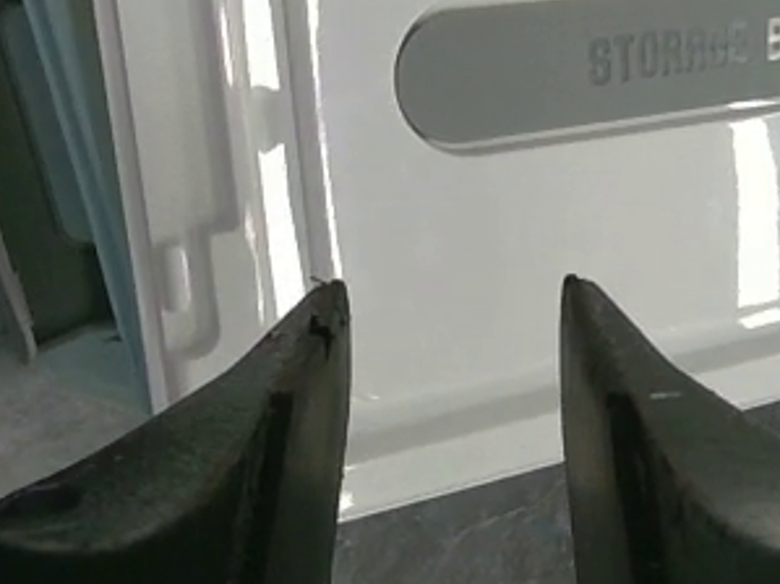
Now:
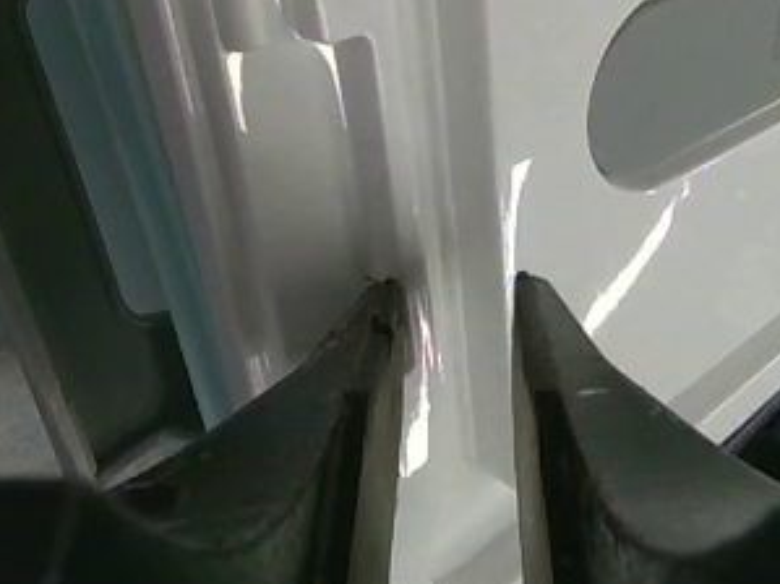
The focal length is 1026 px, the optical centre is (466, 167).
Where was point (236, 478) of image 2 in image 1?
on the gripper
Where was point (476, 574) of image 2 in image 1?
hidden
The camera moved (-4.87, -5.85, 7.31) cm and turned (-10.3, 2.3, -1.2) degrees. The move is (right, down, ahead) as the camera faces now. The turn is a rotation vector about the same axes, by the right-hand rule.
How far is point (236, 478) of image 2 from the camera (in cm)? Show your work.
In image 1: it moves with the camera, so can't triangulate
Depth ≈ 7.7 cm
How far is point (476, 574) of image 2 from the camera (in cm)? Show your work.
In image 1: hidden, so can't triangulate
Depth ≈ 19.3 cm
